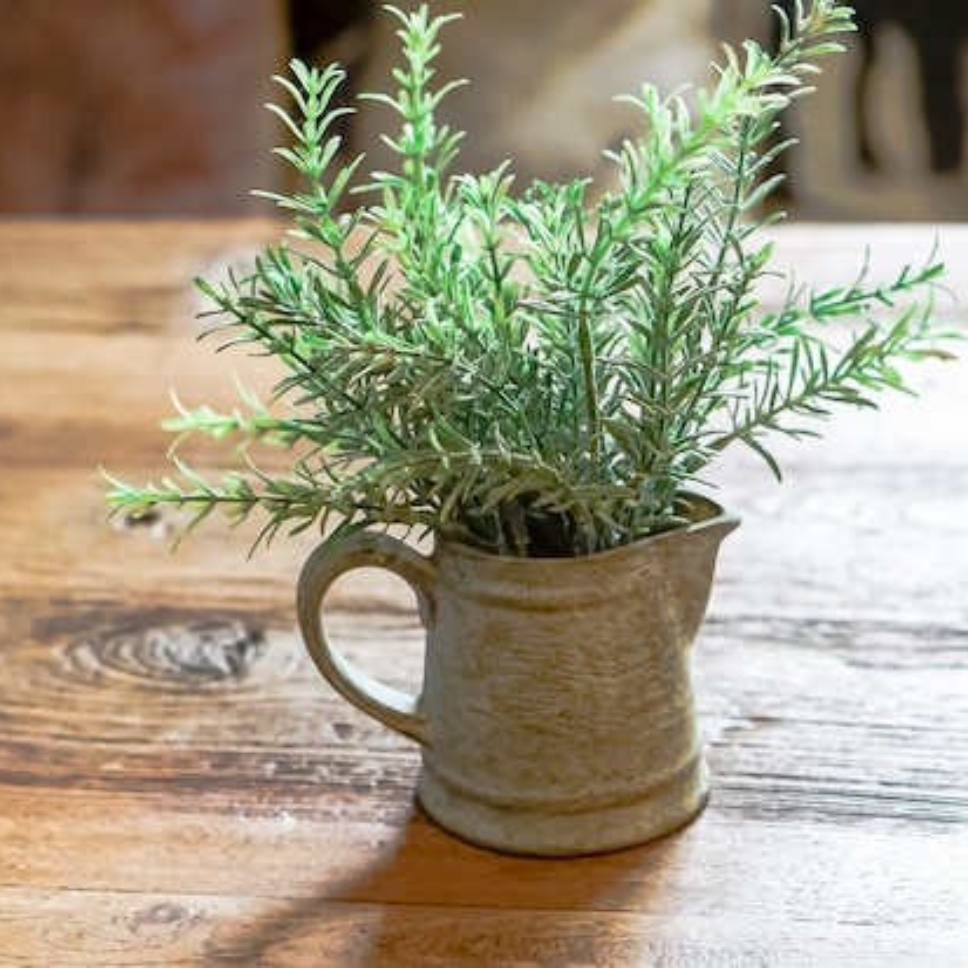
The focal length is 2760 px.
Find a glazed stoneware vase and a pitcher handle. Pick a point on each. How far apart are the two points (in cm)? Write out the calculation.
Glazed stoneware vase: at (542, 683), depth: about 78.0 cm
Pitcher handle: at (326, 652), depth: about 80.3 cm
Offset across the image: about 6.2 cm
Depth offset = 80.3 - 78.0 = 2.3 cm
Straight-line distance = sqrt(offset across the image^2 + depth offset^2) = sqrt(6.2^2 + 2.3^2) = 6.6 cm
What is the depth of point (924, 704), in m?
0.870
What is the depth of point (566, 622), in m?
0.770
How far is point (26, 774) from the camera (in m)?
0.870
